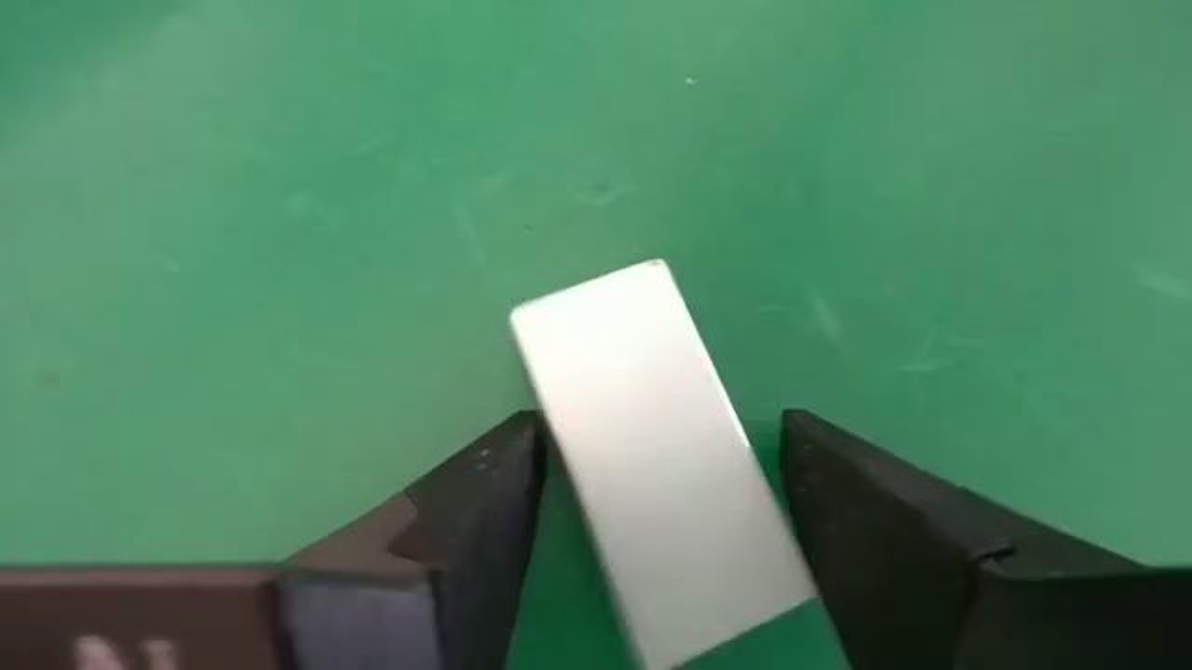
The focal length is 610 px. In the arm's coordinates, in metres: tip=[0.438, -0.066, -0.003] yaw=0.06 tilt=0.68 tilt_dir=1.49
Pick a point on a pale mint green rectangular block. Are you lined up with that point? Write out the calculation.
Pale mint green rectangular block: at (663, 456)
Spot straight below the gripper: (656, 445)
Error right in the picture ≈ -0.002 m
Error up in the picture ≈ -0.004 m
Picture right, in the arm's axes = (cos(yaw), sin(yaw)) = (cos(0.06), sin(0.06)) = (0.998, 0.060)
Picture up, in the arm's axes = (-sin(yaw), cos(yaw)) = (-0.060, 0.998)
Move = error right × picture right + error up × picture up = -0.002 × (0.998, 0.060) + (-0.004) × (-0.060, 0.998) = (-0.002, -0.004) m
Goal = tip + move = (0.438, -0.066) + (-0.002, -0.004) = (0.436, -0.070) m
Length of the move = √((-0.002)² + (-0.004)²) = 0.004 m
Lined up (within 0.02 m)? 0.004 < 0.02, so yes
